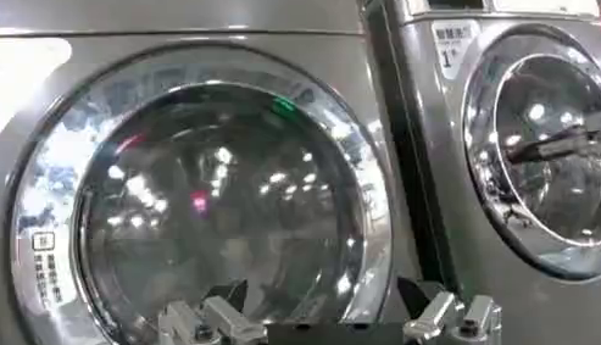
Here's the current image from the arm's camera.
> Estimate depth: the spot at [106, 332].
[A] 509 mm
[B] 234 mm
[A]
> Estimate depth: the spot at [473, 27].
[A] 1229 mm
[B] 820 mm
[B]
> Estimate depth: the spot at [54, 280].
[A] 954 mm
[B] 493 mm
[B]
> Estimate depth: the spot at [110, 172].
[A] 556 mm
[B] 249 mm
[C] 830 mm
[D] 372 mm
[A]
